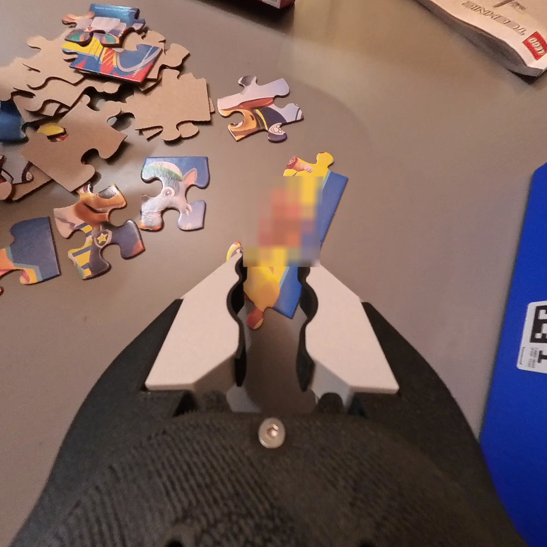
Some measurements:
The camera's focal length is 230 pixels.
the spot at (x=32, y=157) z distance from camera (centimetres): 16.5
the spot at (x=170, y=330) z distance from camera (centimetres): 7.9
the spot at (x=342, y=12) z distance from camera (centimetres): 21.3
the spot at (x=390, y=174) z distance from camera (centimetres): 17.5
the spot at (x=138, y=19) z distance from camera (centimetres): 20.0
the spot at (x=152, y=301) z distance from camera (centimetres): 15.0
